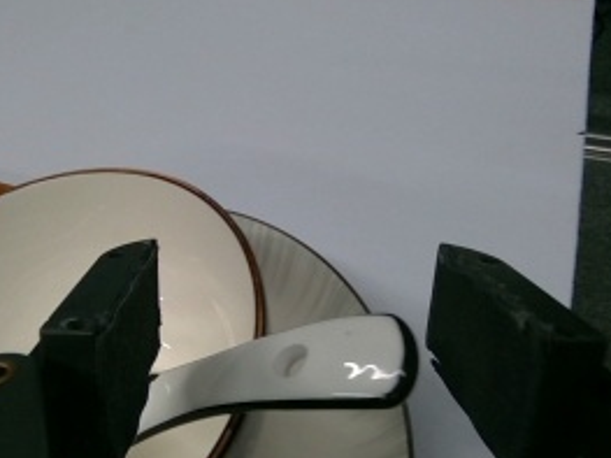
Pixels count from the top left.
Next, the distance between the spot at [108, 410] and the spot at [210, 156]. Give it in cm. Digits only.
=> 19.8
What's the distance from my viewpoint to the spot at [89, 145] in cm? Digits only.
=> 27.3
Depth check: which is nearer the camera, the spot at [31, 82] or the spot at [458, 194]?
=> spot at [458, 194]
